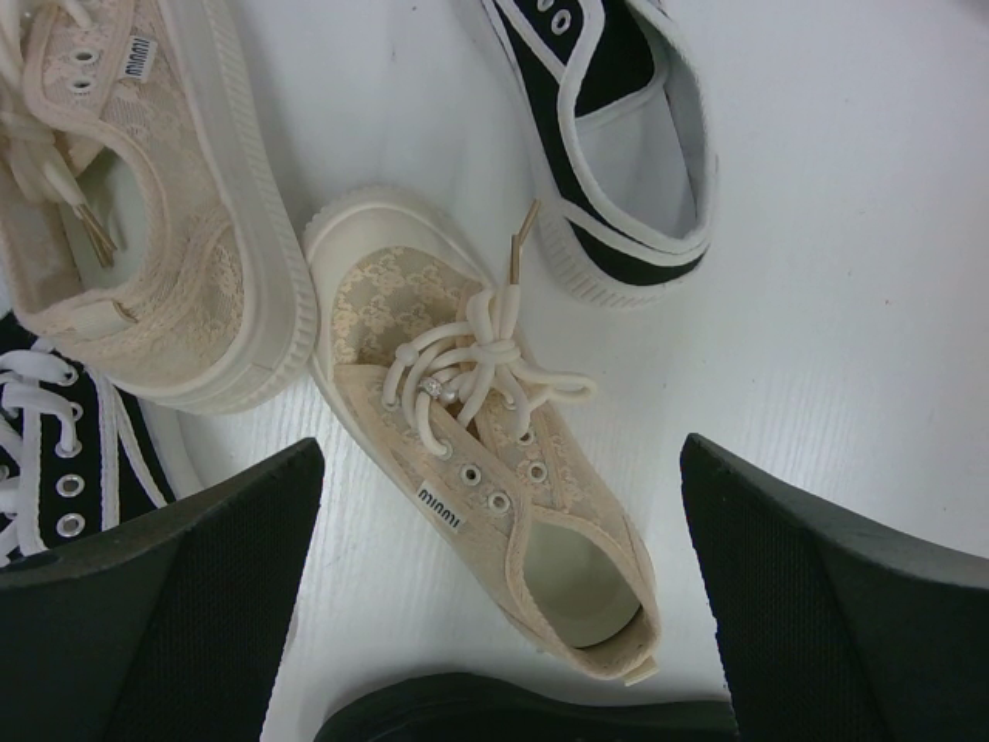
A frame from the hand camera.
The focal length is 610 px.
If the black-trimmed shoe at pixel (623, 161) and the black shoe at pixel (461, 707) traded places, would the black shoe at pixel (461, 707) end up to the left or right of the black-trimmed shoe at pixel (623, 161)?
right

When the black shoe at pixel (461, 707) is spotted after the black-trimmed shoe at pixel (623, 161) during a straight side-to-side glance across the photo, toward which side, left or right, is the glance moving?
left

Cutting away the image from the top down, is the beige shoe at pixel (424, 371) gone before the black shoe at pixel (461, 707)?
yes

